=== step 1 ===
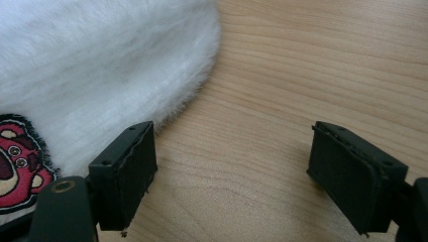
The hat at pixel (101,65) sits 11.0 cm from the camera.
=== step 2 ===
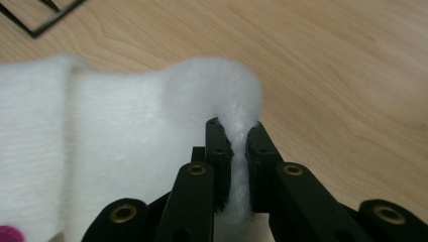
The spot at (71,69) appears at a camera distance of 19.3 cm.
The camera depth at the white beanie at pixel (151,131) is 17.3 cm.
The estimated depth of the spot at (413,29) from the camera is 22.7 cm.
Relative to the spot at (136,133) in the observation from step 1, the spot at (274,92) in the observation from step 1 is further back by 4.3 cm.
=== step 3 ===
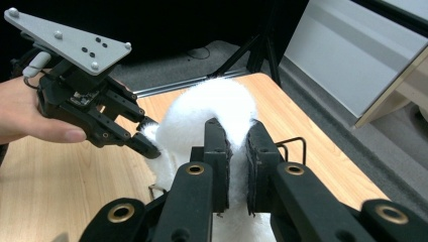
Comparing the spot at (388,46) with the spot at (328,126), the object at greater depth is the spot at (328,126).
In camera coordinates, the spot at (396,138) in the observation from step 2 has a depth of 18.9 cm.
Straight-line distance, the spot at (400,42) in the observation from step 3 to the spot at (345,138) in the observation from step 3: 55.9 cm.
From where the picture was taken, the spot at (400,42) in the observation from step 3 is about 103.6 cm away.
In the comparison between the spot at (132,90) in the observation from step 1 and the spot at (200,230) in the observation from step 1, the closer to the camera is the spot at (200,230) in the observation from step 1.
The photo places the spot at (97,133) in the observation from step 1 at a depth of 9.7 cm.
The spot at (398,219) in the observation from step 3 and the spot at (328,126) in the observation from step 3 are 147.2 cm apart.
